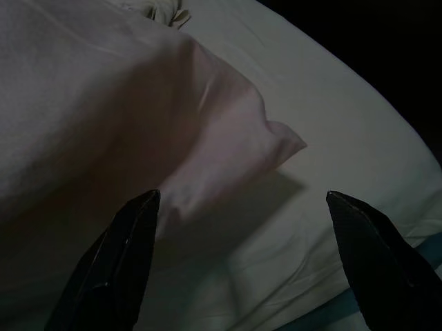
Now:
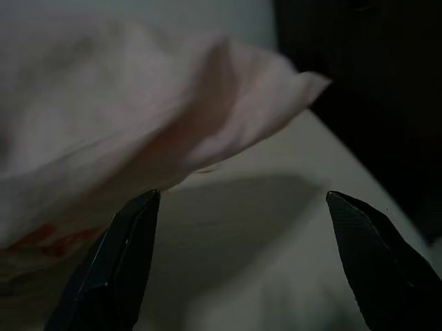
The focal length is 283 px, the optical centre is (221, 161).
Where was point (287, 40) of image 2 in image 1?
out of view
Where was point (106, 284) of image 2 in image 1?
on the gripper
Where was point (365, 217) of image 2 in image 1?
on the gripper
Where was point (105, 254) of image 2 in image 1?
on the gripper
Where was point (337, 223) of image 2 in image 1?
on the gripper
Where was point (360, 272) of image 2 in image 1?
on the gripper
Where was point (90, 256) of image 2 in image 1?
on the gripper
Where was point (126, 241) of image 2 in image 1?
on the gripper
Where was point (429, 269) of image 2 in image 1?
on the gripper
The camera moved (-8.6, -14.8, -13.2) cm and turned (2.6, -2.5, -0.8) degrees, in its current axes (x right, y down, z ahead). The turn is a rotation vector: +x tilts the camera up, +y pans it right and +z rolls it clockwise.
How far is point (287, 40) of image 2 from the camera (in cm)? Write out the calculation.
Match in image 1: out of view, so can't triangulate
Depth ≈ 88.3 cm
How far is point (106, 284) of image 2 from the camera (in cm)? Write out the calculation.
Match in image 1: it moves with the camera, so can't triangulate
Depth ≈ 6.7 cm
